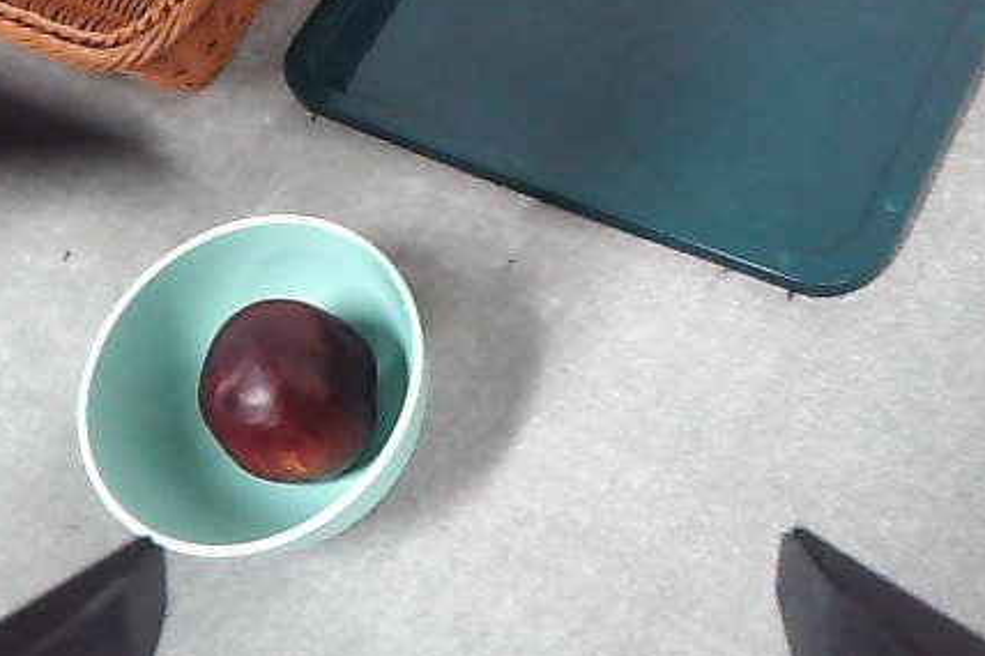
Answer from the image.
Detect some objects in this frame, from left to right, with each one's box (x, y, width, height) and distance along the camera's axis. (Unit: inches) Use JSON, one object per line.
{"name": "mint green bowl", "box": [78, 214, 348, 343], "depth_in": 14.4}
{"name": "dark red fruit", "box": [198, 299, 179, 182], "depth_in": 13.1}

